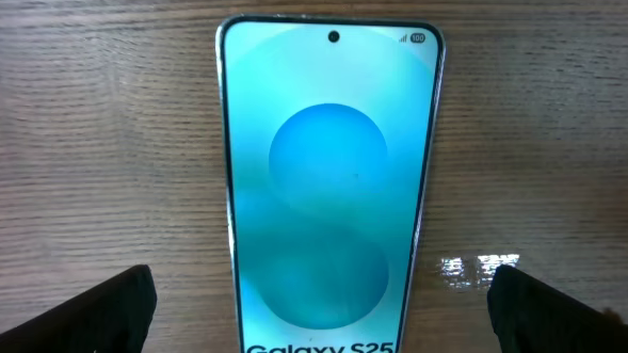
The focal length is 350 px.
> What move in the gripper's own frame would carry the fingertips to the phone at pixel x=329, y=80?
right: 0.1 in, up: 1.8 in and forward: 1.8 in
